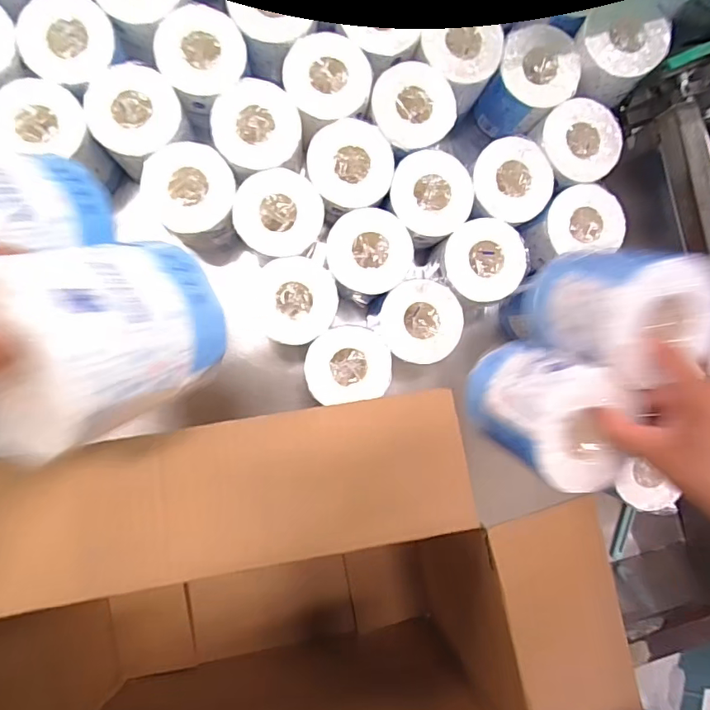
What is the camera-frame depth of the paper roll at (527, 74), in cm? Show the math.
Opposite edges: (549, 24), (494, 139)
Physical size parallel to the image plane ≈ 16.3 cm
Size in the image = √((549 − 494)² + (139 − 24)²) = 127 px
Focal length ≈ 490 px
Distance = focal length × physical size ÷ size in the image = 490 × 16.3 ÷ 127 = 62.9 cm
